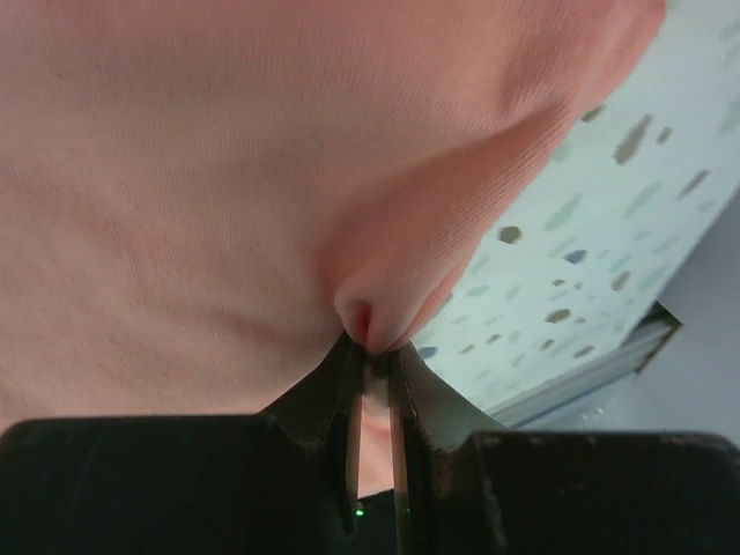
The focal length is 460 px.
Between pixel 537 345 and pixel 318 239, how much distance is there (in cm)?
20.3

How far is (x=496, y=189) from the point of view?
0.109 metres

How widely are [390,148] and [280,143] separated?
2.6 cm

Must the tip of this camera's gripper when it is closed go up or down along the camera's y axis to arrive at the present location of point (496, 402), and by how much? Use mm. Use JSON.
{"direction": "down", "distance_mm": 69}

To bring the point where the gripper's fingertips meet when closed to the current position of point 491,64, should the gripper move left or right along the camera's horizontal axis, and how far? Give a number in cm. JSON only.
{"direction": "right", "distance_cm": 2.5}

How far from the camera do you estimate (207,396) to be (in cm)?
15.4

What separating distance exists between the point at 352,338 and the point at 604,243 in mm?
152

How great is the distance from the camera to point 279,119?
9.8cm

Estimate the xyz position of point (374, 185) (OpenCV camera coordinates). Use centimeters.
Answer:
(-0.1, -2.6, 11.8)

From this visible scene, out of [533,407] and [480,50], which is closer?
[480,50]

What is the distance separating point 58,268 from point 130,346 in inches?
1.21

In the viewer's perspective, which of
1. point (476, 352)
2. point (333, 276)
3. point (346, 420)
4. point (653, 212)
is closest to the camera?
point (346, 420)

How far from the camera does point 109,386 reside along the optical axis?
0.439 feet

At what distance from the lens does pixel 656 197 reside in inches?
8.25

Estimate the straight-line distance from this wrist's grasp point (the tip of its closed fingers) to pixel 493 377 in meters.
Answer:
0.165

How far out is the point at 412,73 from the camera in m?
0.096

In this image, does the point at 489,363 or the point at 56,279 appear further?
the point at 489,363

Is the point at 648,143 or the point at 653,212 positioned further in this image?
the point at 653,212

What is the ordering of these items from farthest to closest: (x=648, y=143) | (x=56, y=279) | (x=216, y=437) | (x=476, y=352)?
(x=476, y=352) → (x=648, y=143) → (x=56, y=279) → (x=216, y=437)

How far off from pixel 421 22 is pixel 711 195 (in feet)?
0.718

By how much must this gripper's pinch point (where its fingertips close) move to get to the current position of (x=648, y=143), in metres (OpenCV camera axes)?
(0.106, -0.073, 0.026)

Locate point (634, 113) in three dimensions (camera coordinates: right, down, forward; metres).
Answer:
(0.089, -0.060, 0.158)

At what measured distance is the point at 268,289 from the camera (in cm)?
13.0

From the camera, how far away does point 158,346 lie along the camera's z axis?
0.423 ft

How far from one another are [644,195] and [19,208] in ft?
0.738

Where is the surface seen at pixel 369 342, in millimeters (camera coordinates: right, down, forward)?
(-3, 17, 130)

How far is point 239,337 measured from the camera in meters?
0.139
